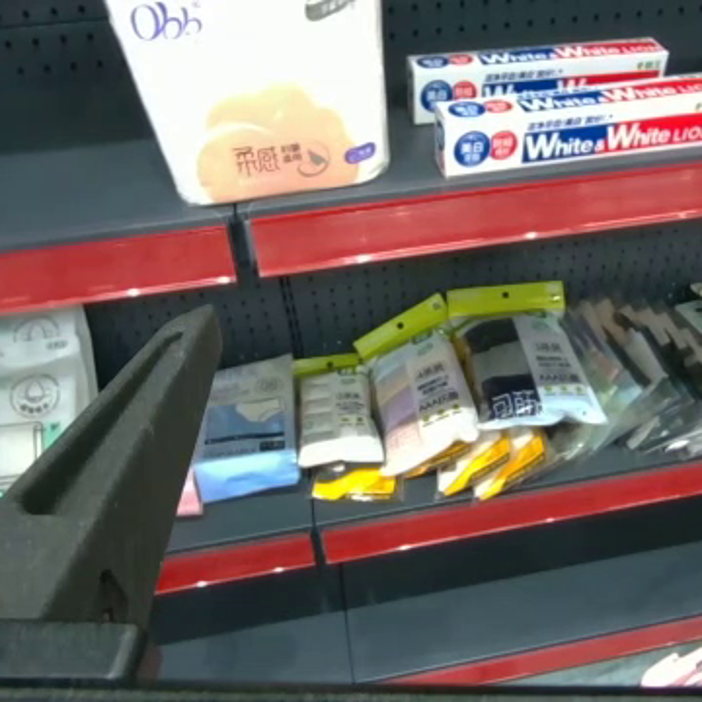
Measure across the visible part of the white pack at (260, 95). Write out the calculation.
True size: about 15.2 cm
Endpoints: (143, 103), (383, 88)
Size in pixels = sqrt((383 - 143)^2 + (103 - 88)^2) = 240 px
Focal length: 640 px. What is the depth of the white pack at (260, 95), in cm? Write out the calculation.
Depth = focal length * true size / size in pixels = 640 * 15.2 / 240 = 40.5 cm
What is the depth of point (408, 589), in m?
1.075
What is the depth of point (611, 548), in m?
1.106
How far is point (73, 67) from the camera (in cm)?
62.3
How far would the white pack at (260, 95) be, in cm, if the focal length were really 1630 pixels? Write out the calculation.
Depth = focal length * true size / size in pixels = 1630 * 15.2 / 240 = 103.2 cm
